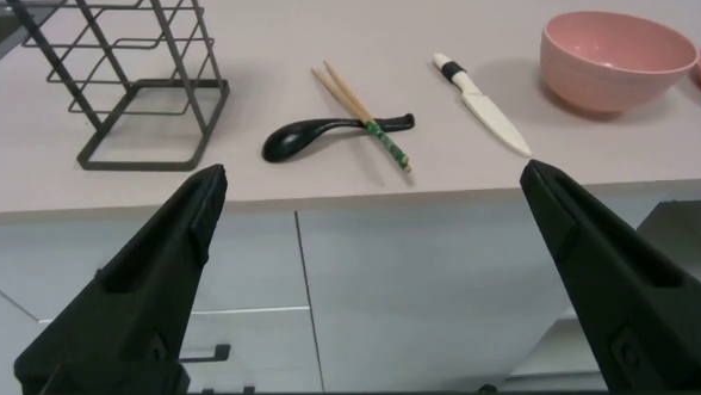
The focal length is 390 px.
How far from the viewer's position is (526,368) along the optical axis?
0.864 m

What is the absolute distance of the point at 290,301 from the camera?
510 mm

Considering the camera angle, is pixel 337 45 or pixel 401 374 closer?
pixel 337 45

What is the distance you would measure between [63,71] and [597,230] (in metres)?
0.440

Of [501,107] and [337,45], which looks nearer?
[501,107]

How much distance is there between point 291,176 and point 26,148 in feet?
0.943

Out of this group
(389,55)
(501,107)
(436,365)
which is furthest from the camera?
(436,365)

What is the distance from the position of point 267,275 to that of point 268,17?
426mm

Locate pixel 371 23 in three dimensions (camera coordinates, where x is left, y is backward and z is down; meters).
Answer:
(-0.032, -0.624, -0.276)

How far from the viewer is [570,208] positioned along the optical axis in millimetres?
104

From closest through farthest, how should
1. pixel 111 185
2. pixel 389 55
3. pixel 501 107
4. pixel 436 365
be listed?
pixel 111 185
pixel 501 107
pixel 389 55
pixel 436 365

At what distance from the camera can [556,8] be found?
0.674 meters

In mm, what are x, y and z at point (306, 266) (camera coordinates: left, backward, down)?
(51, -453, 80)

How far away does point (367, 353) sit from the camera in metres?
0.655

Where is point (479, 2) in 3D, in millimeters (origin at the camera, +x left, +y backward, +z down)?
(-226, -688, -341)

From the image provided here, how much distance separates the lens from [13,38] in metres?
0.596

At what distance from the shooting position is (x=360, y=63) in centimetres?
52.8

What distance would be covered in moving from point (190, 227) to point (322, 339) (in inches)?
21.46

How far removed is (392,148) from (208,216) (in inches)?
10.25

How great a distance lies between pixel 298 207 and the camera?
0.356 meters

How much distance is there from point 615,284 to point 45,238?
477mm

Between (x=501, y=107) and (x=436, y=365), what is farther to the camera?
(x=436, y=365)

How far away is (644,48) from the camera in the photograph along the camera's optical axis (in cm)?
45.7
